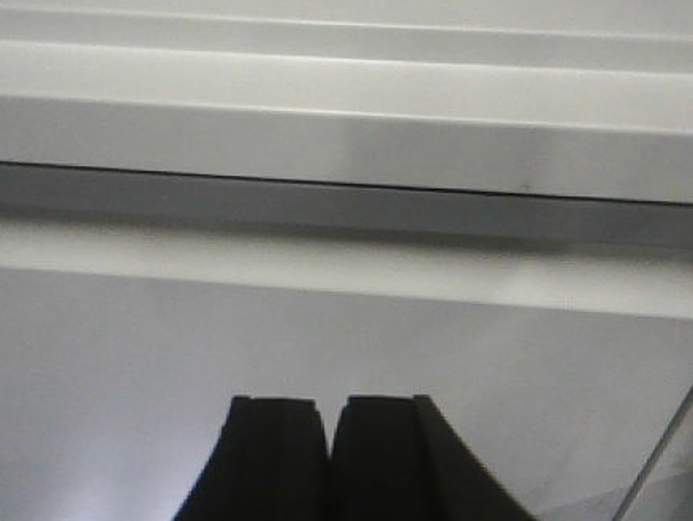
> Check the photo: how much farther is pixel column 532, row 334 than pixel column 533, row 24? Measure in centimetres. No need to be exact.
approx. 4 cm
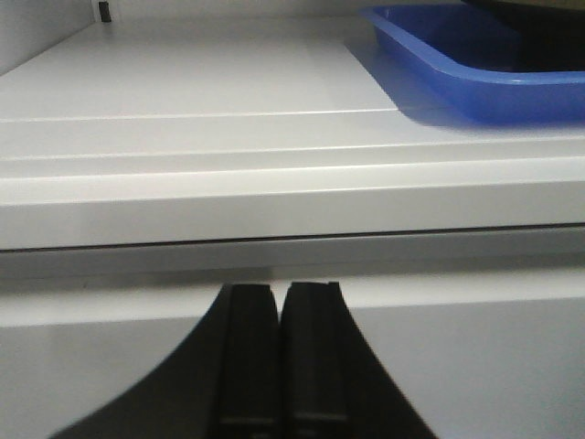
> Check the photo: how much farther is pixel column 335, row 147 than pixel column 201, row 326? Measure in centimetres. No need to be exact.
approx. 13 cm
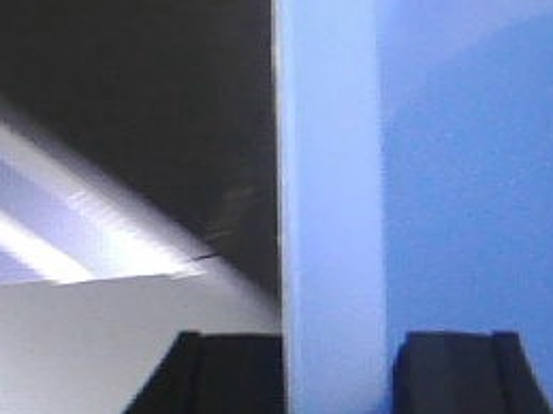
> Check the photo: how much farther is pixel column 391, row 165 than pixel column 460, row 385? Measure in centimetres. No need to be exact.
approx. 8 cm
